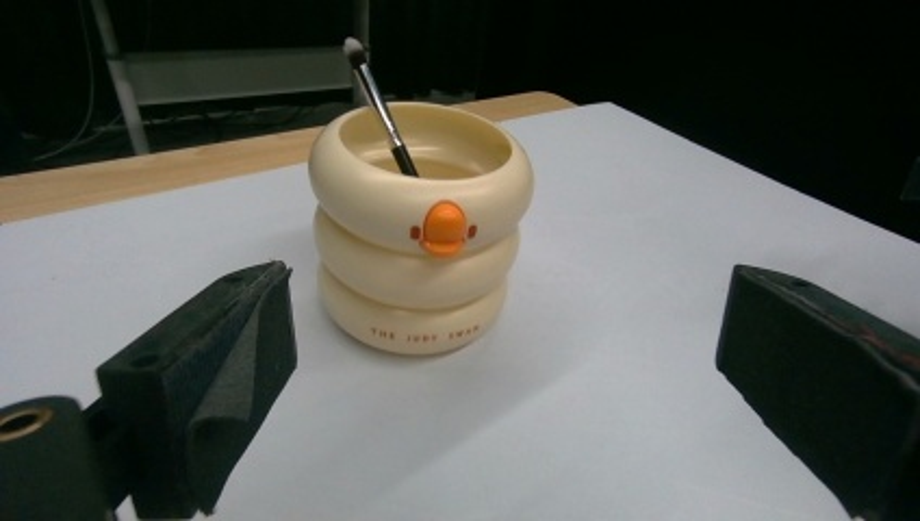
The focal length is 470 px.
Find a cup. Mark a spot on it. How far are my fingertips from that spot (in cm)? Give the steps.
Where the fingertips would meet: pixel (500, 292), depth: about 11.4 cm
Cup: pixel (417, 235), depth: about 18.4 cm
Ahead = object depth - fingertip depth = 18.4 - 11.4 = 7.0 cm
Right of the fingertips: about -2.6 cm
Down from the fingertips: about -1.7 cm
Distance = sqrt(ahead^2 + right^2 + down^2) = sqrt(7.0^2 + (-2.6)^2 + (-1.7)^2) = 7.7 cm
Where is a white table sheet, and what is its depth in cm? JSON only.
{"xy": [580, 420], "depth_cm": 22.4}
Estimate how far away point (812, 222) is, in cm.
42.2
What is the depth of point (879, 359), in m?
0.063
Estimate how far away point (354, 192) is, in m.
0.185
